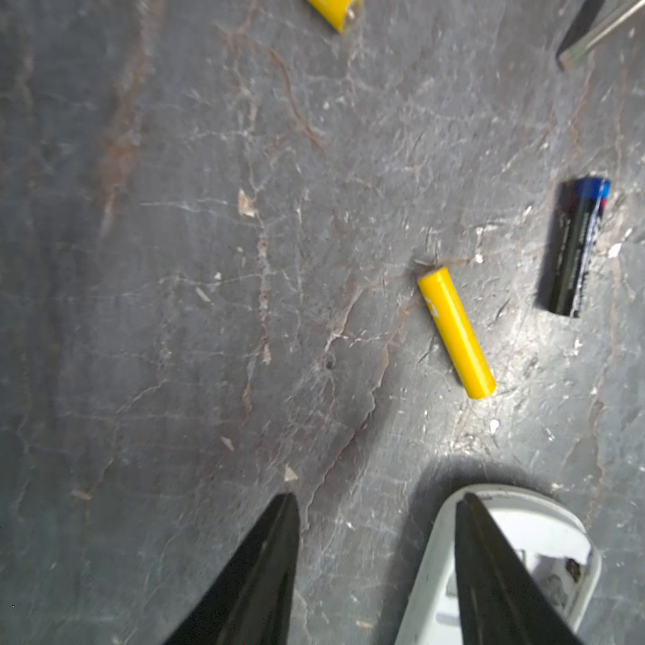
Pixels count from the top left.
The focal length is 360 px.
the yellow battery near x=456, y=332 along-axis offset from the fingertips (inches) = 1.6
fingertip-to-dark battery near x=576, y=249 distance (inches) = 3.9
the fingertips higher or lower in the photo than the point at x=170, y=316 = lower
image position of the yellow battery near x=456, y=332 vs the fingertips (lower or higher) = higher
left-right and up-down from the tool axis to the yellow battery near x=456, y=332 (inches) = right 1.1; up 1.2
